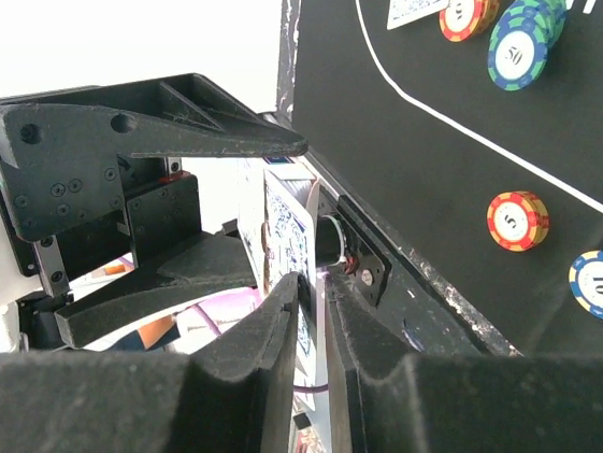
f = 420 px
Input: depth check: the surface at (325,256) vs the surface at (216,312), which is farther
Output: The surface at (216,312).
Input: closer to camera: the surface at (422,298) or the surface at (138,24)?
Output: The surface at (422,298).
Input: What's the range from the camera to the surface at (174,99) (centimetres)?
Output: 20.8 cm.
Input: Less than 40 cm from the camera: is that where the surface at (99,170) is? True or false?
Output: True.
